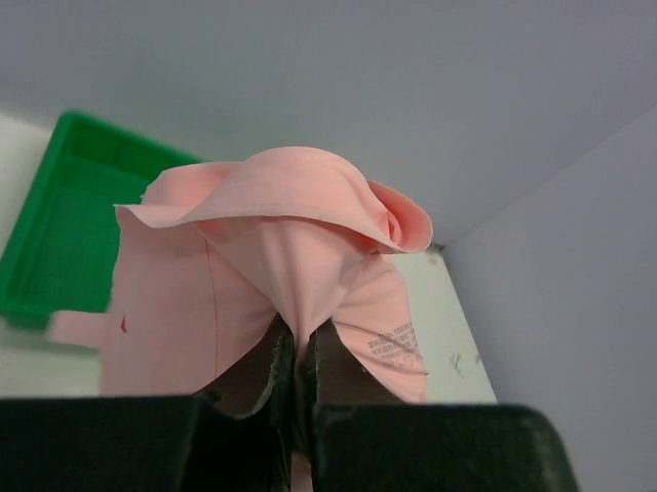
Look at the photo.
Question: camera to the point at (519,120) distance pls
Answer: 66.6 centimeters

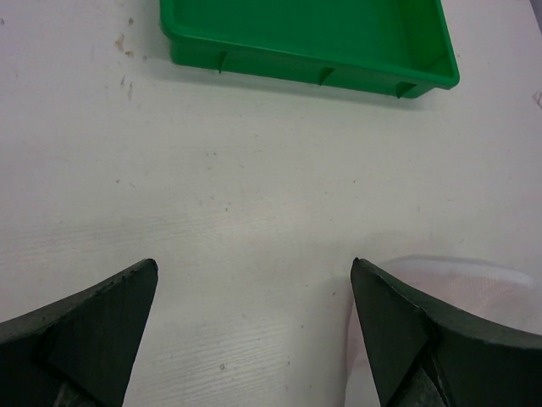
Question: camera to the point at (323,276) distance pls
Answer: 35.3 centimeters

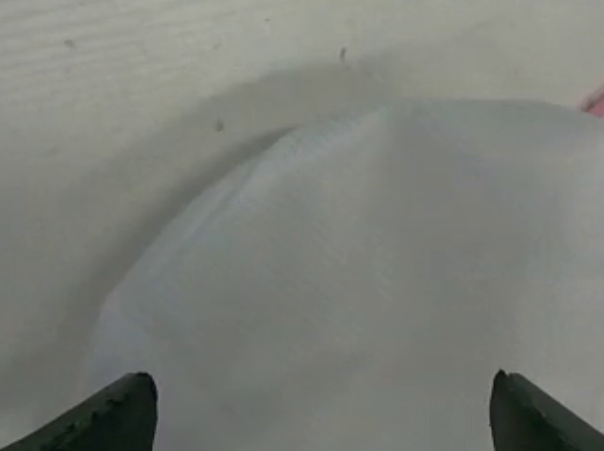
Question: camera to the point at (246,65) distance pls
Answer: 21.8 centimeters

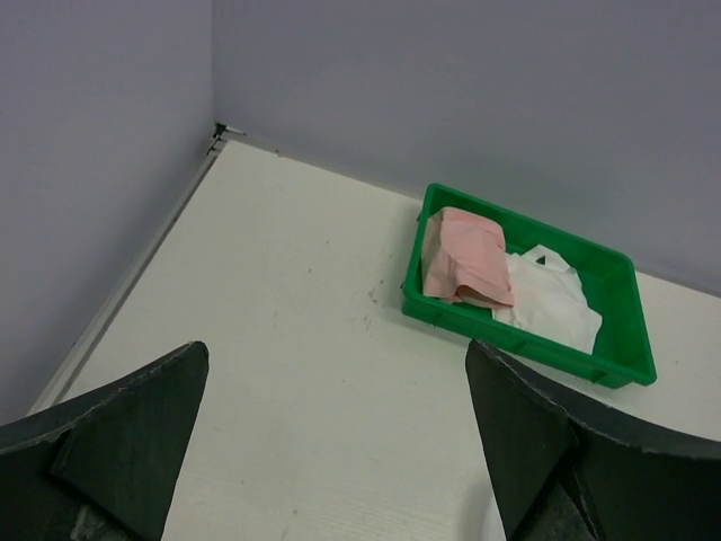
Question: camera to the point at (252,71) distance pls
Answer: 70.2 centimeters

